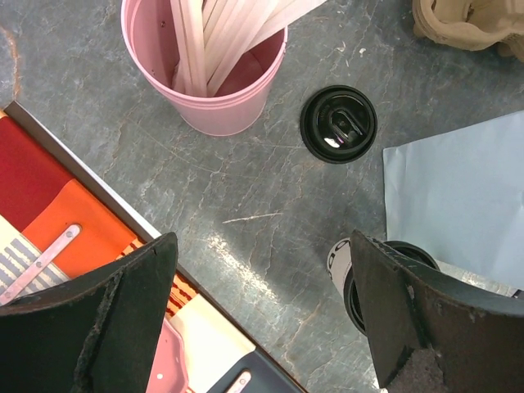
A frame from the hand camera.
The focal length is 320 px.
1. Is the black lid @ <339, 116> within a radius of 0.6 metres around the gripper fingertips?
A: No
B: Yes
B
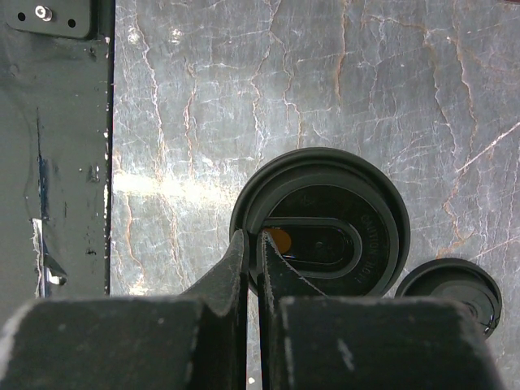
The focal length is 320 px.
2. Is the black lid @ <457, 279> within a radius of 0.3 metres around the gripper fingertips?
A: Yes
B: No
A
